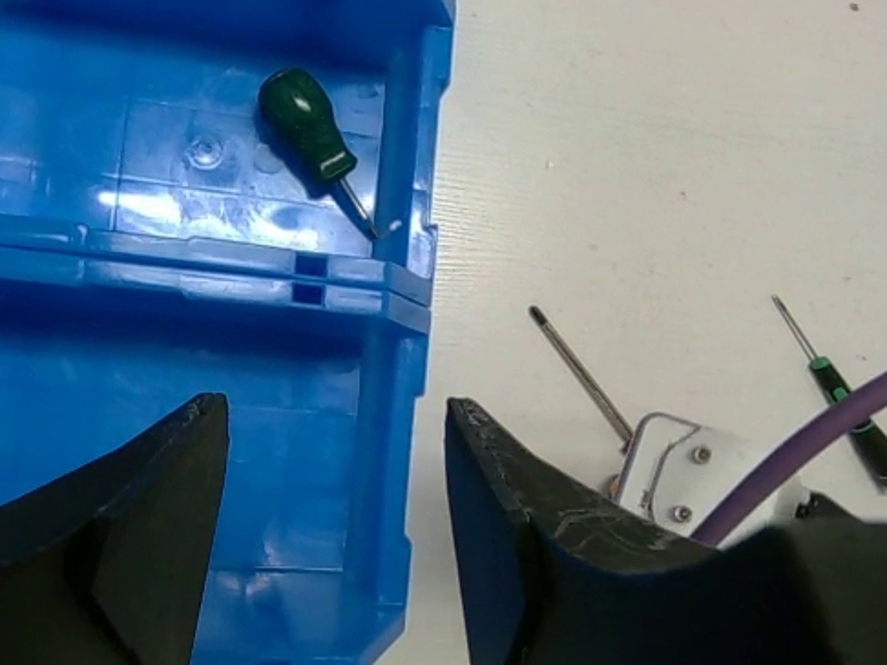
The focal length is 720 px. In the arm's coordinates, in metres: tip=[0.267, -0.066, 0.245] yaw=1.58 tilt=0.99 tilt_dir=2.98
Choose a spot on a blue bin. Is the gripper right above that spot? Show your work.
Blue bin: at (62, 50)
Where the gripper would land: (244, 402)
Gap right in the picture ~ -0.095 m
Gap up in the picture ~ 0.181 m
Picture right, in the arm's axes = (cos(yaw), sin(yaw)) = (cos(1.58), sin(1.58)) = (-0.009, 1.000)
Picture up, in the arm's axes = (-sin(yaw), cos(yaw)) = (-1.000, -0.009)
Move = gap right * picture right + gap up * picture up = -0.095 * (-0.009, 1.000) + 0.181 * (-1.000, -0.009) = (-0.180, -0.097) m
New position = tip + move = (0.267, -0.066) + (-0.180, -0.097) = (0.087, -0.163) m
Length of the move = sqrt((-0.180)**2 + (-0.097)**2) = 0.204 m
Lined up (within 0.02 m)? 0.204 >= 0.02, so no
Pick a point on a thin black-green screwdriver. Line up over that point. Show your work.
Thin black-green screwdriver: at (880, 457)
Where the gripper would land: (244, 402)
Gap right in the picture ~ 0.391 m
Gap up in the picture ~ -0.036 m
Picture right, in the arm's axes = (cos(yaw), sin(yaw)) = (cos(1.58), sin(1.58)) = (-0.009, 1.000)
Picture up, in the arm's axes = (-sin(yaw), cos(yaw)) = (-1.000, -0.009)
Move = gap right * picture right + gap up * picture up = 0.391 * (-0.009, 1.000) + (-0.036) * (-1.000, -0.009) = (0.032, 0.391) m
New position = tip + move = (0.267, -0.066) + (0.032, 0.391) = (0.299, 0.325) m
Length of the move = sqrt(0.032**2 + 0.391**2) = 0.392 m
Lined up already (within 0.02 m)? 0.392 >= 0.02, so no
